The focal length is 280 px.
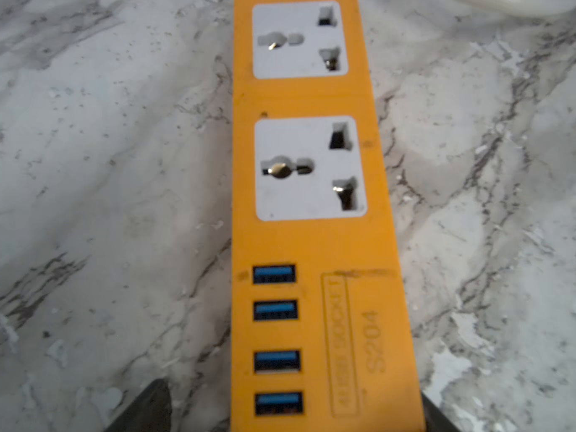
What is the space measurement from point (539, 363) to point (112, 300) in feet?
0.522

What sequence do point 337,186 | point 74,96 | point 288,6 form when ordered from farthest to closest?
point 74,96
point 288,6
point 337,186

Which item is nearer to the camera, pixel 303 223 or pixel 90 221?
pixel 303 223

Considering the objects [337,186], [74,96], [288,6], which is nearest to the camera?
[337,186]

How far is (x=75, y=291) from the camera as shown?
4.12 inches

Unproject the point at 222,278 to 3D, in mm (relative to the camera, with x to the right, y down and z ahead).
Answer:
(-26, 23, 108)

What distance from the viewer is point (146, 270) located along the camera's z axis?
0.108 meters

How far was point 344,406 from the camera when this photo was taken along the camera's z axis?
0.066 metres

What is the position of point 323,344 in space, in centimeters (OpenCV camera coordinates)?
(0.9, 3.0, 7.1)

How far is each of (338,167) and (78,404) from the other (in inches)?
4.60

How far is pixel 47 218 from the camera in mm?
113

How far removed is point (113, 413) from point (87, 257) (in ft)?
0.180

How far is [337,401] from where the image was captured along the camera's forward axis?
66mm

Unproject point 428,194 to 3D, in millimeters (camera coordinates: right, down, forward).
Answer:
(59, -8, 123)

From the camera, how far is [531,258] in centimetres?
11.6

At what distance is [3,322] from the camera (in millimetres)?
100

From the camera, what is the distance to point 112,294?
10.5 cm

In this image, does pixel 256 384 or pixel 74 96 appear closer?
pixel 256 384

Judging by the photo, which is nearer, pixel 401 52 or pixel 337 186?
pixel 337 186

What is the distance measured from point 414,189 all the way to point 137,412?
122 millimetres

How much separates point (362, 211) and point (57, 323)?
11.7cm

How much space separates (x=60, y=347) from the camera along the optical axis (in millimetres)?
98

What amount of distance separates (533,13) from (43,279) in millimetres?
254
